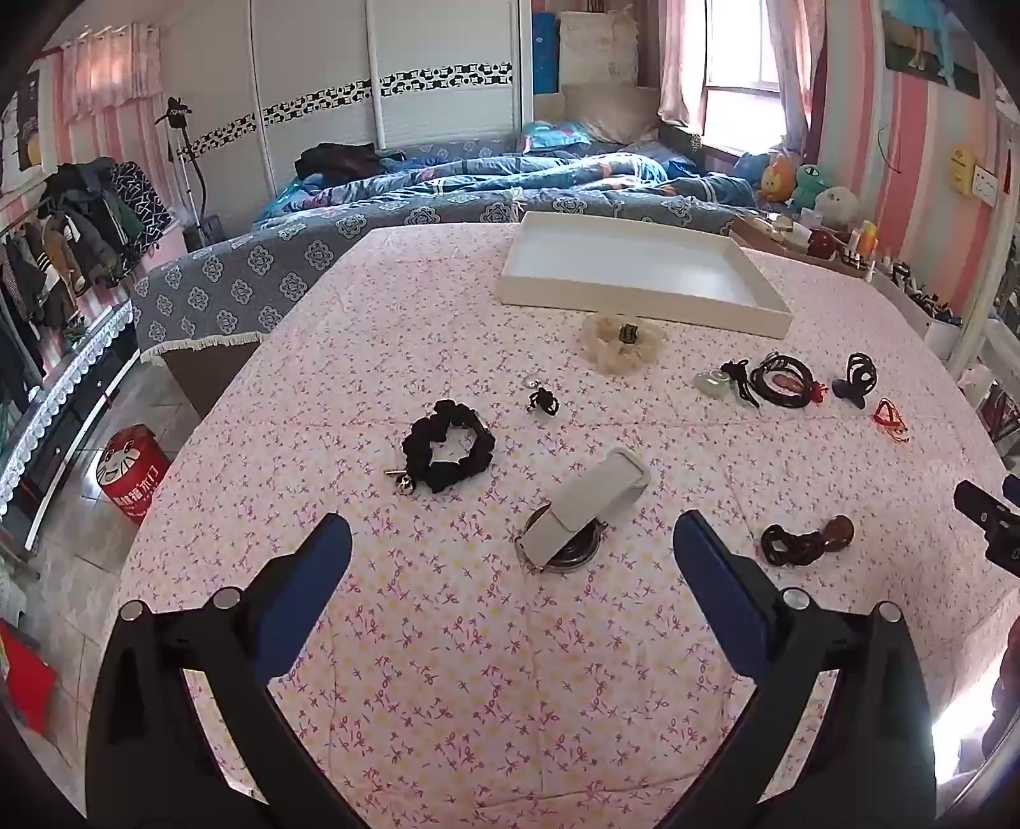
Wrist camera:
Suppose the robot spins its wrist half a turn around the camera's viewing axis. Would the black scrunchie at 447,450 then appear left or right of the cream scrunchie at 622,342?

right

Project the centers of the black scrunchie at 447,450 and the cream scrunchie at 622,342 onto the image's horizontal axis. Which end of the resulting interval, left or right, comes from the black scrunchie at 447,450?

left

